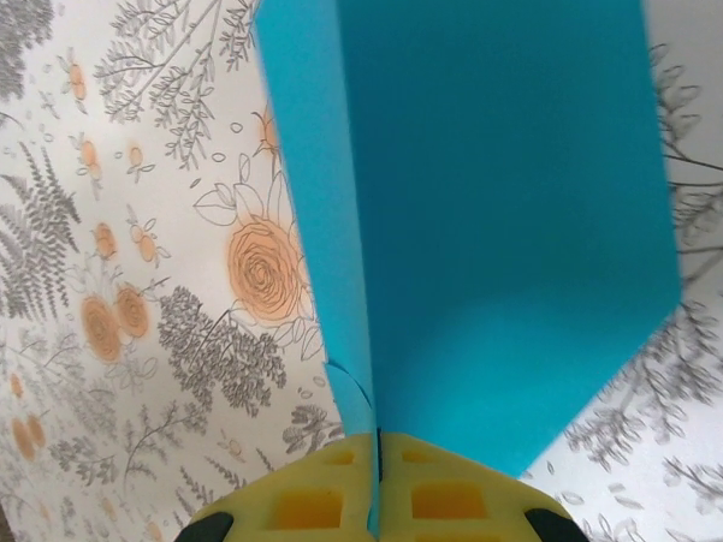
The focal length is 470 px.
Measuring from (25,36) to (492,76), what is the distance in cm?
26.4

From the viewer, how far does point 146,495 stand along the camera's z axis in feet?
0.934

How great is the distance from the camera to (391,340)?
4.97 inches

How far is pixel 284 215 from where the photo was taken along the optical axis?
169 mm

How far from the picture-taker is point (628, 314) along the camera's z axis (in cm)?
10.6

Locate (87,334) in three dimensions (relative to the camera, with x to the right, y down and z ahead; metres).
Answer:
(-0.165, 0.038, 0.284)

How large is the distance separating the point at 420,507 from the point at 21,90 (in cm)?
31.1

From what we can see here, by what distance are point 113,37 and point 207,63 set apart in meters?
0.064

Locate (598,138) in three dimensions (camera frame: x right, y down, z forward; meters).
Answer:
(0.051, -0.029, 0.100)

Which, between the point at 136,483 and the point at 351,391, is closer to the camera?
the point at 351,391

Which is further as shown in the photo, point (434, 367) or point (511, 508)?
point (434, 367)

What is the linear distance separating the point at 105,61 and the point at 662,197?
227mm

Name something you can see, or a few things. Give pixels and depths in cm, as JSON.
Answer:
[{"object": "sheet", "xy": [501, 219], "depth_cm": 11.0}]

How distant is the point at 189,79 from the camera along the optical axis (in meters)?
0.183

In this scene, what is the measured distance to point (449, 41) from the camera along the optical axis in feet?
0.348

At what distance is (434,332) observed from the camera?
12.2 cm

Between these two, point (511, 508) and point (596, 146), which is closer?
point (511, 508)

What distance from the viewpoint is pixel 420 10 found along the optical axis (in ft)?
0.355
